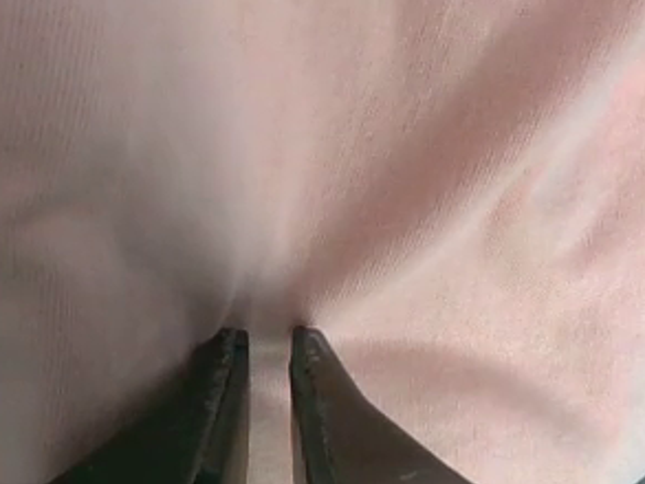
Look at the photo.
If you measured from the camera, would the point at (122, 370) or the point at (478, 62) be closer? point at (122, 370)
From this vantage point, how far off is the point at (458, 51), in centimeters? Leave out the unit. 13.7
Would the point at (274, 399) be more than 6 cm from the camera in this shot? Yes
